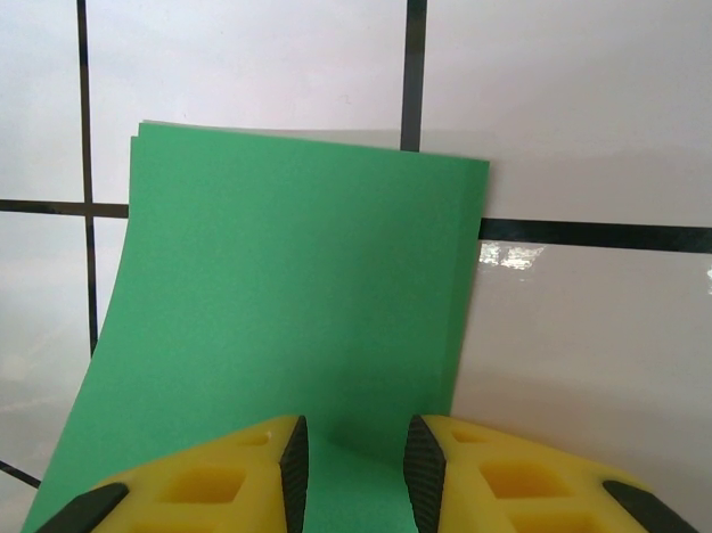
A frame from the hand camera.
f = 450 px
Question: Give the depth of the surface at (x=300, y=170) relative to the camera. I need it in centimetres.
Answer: 9.7

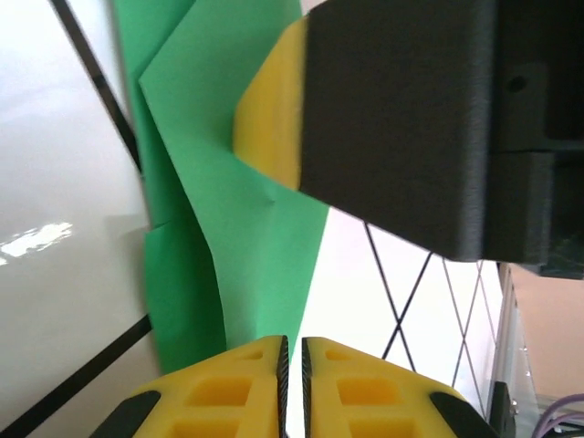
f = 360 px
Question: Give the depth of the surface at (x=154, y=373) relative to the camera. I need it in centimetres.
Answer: 9.0

